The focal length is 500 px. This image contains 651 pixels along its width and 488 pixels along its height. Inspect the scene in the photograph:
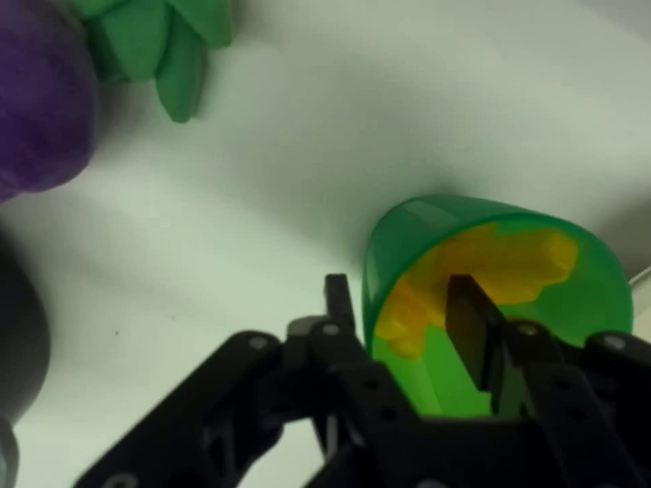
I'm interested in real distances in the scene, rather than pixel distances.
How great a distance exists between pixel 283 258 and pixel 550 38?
13.6 cm

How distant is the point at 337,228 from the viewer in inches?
8.37

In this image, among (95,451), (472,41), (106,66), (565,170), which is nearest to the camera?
(106,66)

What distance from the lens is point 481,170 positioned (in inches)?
8.25

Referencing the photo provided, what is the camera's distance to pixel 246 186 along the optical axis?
0.667 ft

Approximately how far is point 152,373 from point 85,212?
0.08 meters

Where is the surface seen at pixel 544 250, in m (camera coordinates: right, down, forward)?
(0.074, 0.002, 0.172)

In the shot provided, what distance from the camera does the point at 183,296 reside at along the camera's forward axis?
0.22m

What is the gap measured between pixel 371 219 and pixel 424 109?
0.05 metres

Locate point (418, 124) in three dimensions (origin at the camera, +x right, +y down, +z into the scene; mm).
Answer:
(37, -48, 201)

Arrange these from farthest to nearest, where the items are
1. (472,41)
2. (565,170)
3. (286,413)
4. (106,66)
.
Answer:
(565,170)
(472,41)
(106,66)
(286,413)

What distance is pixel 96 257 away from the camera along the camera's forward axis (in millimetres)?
208

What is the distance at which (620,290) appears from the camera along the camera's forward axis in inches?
6.43

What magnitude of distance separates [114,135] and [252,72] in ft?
0.20

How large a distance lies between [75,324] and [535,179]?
20.9 centimetres

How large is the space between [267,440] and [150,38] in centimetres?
12.8

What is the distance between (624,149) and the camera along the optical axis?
21.1 cm

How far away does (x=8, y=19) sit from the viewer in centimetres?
13.4

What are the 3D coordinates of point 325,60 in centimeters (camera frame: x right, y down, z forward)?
(0.0, -7.0, 19.0)

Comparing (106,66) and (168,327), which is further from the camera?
(168,327)

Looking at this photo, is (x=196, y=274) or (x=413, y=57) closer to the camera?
(x=413, y=57)

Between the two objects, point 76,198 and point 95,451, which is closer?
point 76,198

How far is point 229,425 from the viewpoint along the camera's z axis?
0.10 meters
